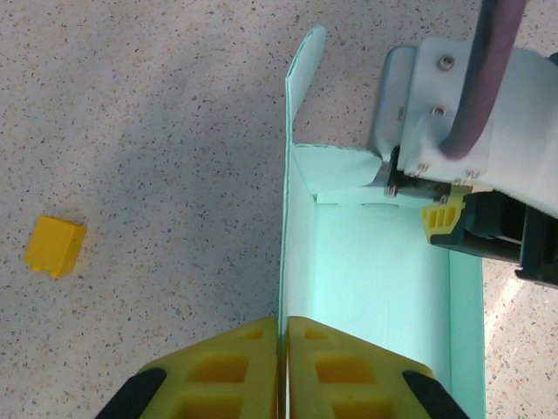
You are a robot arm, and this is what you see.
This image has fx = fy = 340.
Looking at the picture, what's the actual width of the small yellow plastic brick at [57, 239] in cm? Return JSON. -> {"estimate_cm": 3.5}
